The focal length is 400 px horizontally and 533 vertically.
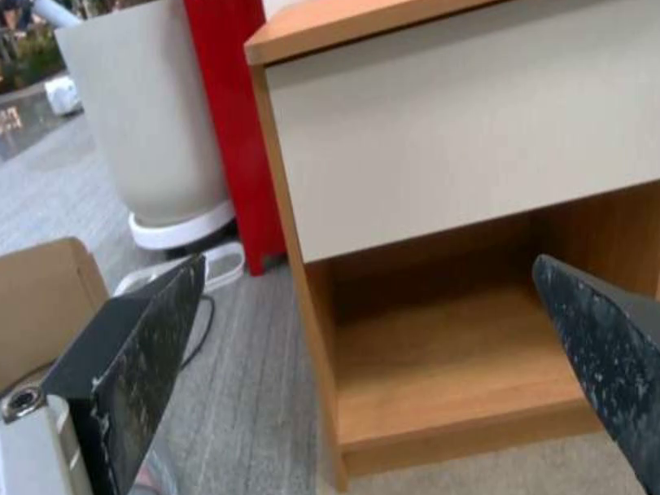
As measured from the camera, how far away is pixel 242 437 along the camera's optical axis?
0.634 metres

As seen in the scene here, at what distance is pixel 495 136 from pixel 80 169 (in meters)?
2.204

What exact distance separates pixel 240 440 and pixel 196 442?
0.077 m

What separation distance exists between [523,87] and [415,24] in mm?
104

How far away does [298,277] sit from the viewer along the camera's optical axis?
0.408 meters

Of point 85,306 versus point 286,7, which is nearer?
point 286,7

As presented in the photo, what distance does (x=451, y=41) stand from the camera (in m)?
0.324

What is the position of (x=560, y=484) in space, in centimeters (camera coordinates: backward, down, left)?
(-47.9, 21.8, -28.3)

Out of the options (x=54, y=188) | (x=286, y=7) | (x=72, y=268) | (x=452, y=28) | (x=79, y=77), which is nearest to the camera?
(x=452, y=28)

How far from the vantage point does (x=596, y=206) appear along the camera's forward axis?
0.521 m

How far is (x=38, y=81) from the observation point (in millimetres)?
4765

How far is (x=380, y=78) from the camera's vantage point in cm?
33.4

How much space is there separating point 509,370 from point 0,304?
35.41 inches

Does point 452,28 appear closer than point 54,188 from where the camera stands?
Yes

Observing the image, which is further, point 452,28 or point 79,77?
point 79,77

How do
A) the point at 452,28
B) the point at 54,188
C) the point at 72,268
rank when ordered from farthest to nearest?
the point at 54,188 > the point at 72,268 > the point at 452,28

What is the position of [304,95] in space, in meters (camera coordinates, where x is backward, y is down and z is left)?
(-0.338, -0.096, 0.021)

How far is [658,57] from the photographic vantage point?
32.7cm

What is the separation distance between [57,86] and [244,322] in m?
3.445

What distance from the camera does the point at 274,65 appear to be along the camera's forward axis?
32.9 centimetres

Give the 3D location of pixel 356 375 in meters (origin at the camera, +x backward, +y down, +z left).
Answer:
(-0.579, 0.140, -0.039)

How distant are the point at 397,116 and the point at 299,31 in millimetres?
99

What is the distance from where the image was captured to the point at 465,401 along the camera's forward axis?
510 millimetres
